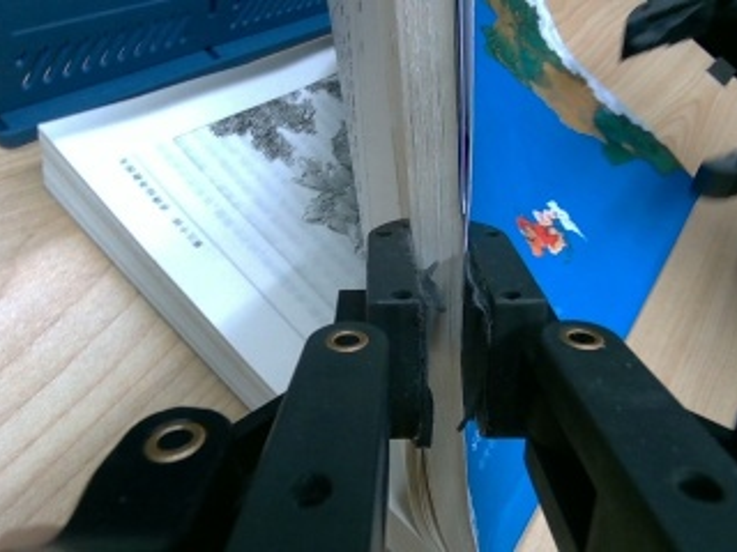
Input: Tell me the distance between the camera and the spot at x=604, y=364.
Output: Around 0.068 m.
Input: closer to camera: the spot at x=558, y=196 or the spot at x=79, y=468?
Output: The spot at x=79, y=468.
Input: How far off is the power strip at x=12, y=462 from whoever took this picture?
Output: Can't see any power strip.
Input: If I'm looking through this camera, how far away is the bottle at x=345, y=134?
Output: Not found.
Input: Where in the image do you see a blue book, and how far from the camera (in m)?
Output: x=553, y=173, 0.227 m
